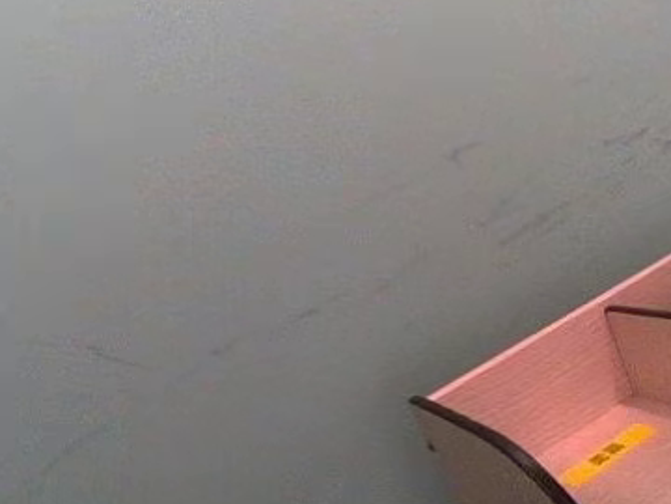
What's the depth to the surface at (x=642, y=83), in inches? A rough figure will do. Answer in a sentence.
The depth of the surface at (x=642, y=83) is 17 in.
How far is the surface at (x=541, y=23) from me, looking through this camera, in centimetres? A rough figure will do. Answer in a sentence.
Measured from the camera, the surface at (x=541, y=23) is 40 cm away.
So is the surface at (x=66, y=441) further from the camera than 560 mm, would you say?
No.
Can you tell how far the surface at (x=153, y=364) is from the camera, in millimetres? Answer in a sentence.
The depth of the surface at (x=153, y=364) is 374 mm.
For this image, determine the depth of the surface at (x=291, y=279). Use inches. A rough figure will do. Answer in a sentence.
In this image, the depth of the surface at (x=291, y=279) is roughly 15 in.
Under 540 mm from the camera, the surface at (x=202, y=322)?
Yes.
